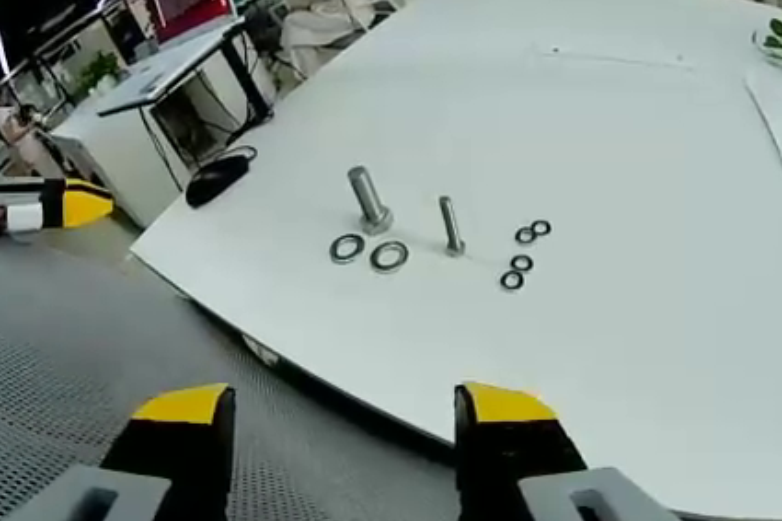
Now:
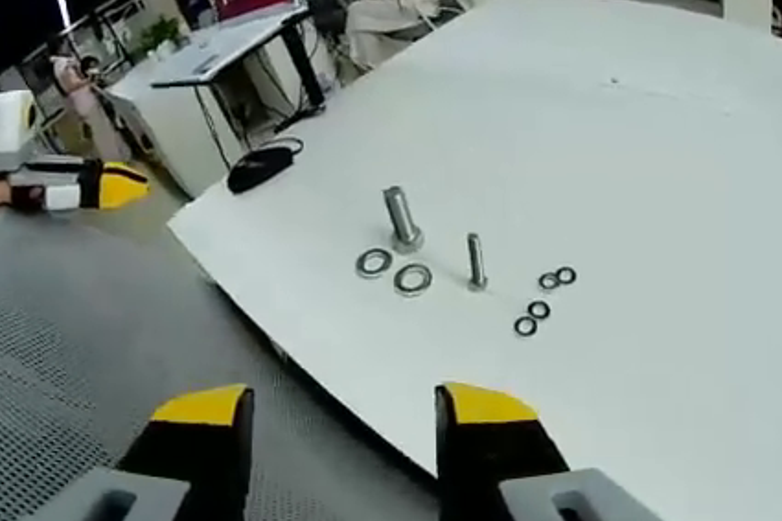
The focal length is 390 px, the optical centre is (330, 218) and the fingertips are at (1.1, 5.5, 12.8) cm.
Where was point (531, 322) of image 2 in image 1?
[517, 275]
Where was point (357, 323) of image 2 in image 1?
[339, 308]
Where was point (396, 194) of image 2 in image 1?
[360, 174]
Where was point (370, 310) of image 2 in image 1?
[349, 293]
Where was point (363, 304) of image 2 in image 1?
[341, 289]
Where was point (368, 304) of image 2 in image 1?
[347, 288]
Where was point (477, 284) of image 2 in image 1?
[455, 249]
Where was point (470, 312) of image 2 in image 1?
[451, 277]
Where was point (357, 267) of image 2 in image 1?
[331, 254]
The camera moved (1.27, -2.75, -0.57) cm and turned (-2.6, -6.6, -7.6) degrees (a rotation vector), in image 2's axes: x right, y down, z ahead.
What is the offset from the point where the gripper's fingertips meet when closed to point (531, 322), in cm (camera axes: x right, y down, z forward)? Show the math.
Same point in image 1: (517, 275)
Lens distortion: too large to triangulate
Estimated depth ≈ 27.1 cm
Right of the camera ≈ 15.9 cm
Down from the camera ≈ 8.3 cm
From the fingertips = (right, down, depth) − fingertips = (15.9, 8.3, 27.1) − (1.1, 5.5, 12.8) = (14.8, 2.8, 14.3) cm
Between the fingers? no
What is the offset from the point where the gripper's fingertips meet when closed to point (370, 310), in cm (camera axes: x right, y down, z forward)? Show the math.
Same point in image 1: (349, 293)
Lens distortion: small
Corrected for the turn = (349, 293) rotated by (2.6, 6.6, 7.6) degrees = (385, 280)
Shift in y = 280 − 310 = -30 px
Pixels from centre = 280 − 218 = 62 px
Depth = (focal length × move down − pixels from centre × move ahead) ÷ shift = (390 × (-2.75) − 62 × (-0.57)) ÷ (-30) = (-1072.5 − (-35.34)) ÷ (-30) = -1037.16 ÷ (-30) = 34.6 cm
Right of the camera ≈ 3.6 cm
Down from the camera ≈ 8.4 cm
From the fingertips = (right, down, depth) − fingertips = (3.6, 8.4, 34.6) − (1.1, 5.5, 12.8) = (2.5, 2.9, 21.8) cm
Between the fingers? no
